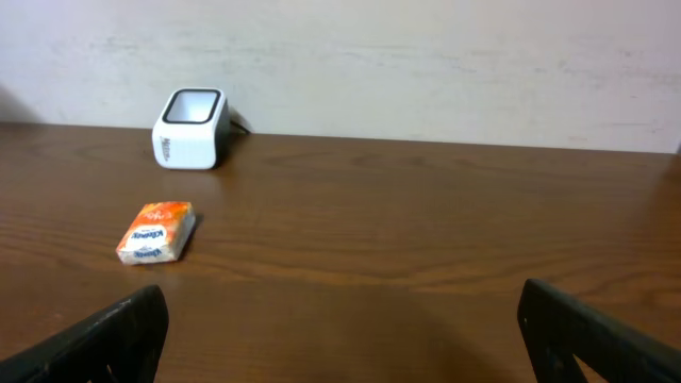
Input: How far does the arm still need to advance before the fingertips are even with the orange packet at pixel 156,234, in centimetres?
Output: 20 centimetres.
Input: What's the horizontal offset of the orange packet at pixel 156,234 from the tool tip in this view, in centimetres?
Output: Left: 17 centimetres.
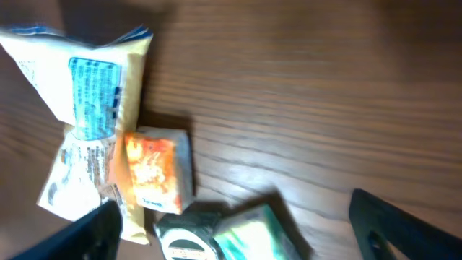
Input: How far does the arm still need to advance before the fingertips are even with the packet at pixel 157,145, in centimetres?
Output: 10 centimetres.
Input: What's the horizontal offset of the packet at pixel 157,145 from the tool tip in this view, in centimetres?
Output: Left: 6 centimetres.
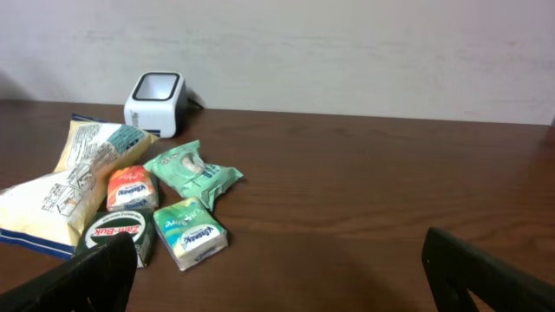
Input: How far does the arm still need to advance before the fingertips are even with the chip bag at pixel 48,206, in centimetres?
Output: 16 centimetres.
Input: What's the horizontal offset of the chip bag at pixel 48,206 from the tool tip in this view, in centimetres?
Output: Left: 23 centimetres.
